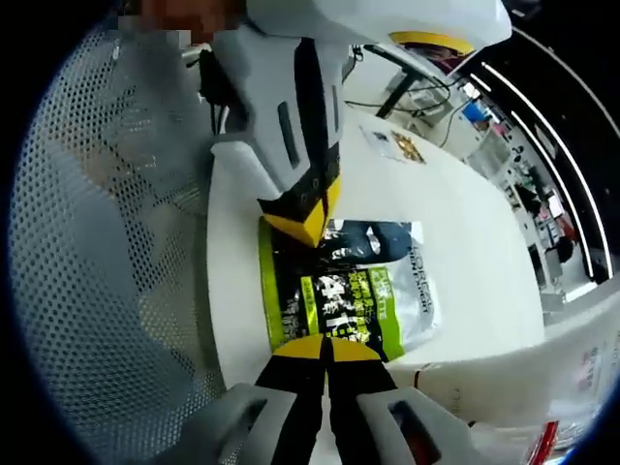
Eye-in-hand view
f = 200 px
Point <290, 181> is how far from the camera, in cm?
Estimated at 7.7 centimeters.

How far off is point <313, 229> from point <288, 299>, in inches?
~1.9 inches

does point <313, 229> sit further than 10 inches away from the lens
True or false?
false

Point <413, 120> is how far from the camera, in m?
Roughly 2.445 meters from the viewpoint.

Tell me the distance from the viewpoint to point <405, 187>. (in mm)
Roughly 236 millimeters.

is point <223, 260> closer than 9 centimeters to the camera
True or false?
false

